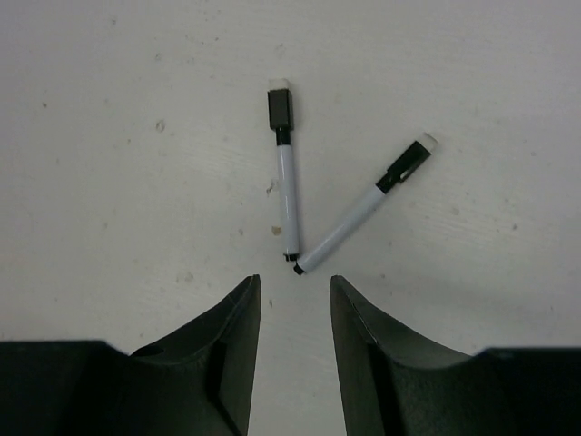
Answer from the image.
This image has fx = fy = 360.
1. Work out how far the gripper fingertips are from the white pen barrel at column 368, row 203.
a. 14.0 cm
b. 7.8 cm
b.
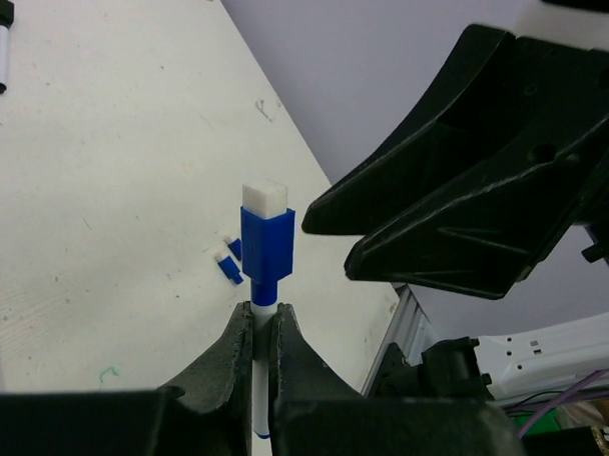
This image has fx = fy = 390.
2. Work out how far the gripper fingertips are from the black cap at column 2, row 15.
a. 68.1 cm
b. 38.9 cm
b.
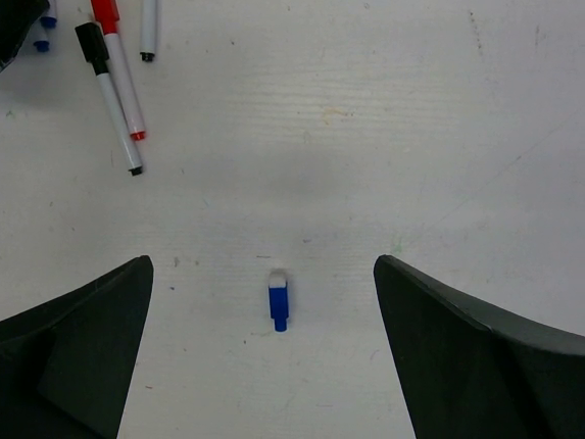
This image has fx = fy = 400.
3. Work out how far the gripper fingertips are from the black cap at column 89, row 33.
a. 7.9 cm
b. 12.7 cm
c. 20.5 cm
c.
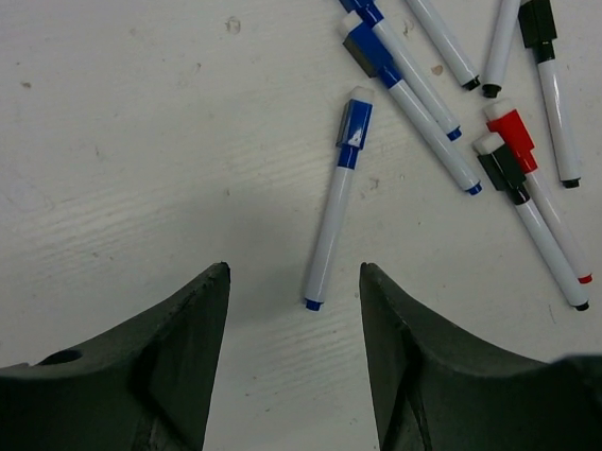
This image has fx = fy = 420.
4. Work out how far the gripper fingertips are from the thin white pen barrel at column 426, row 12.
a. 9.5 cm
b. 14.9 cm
b.
